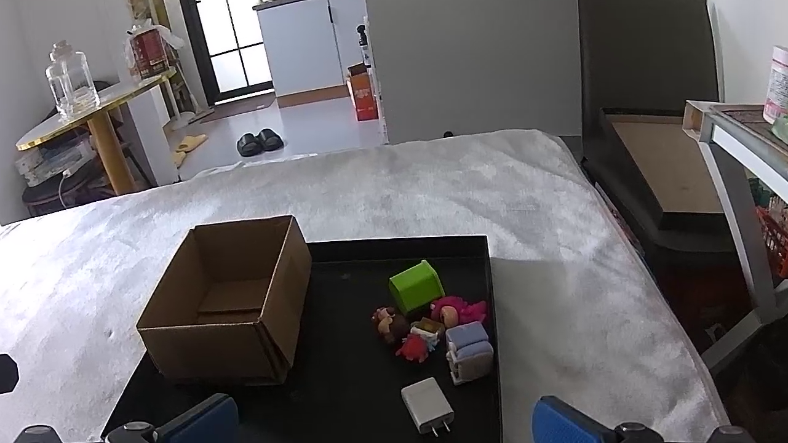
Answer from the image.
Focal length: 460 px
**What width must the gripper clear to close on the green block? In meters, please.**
0.058 m

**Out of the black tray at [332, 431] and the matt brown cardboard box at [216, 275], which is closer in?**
the black tray

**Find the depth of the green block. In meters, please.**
0.533 m

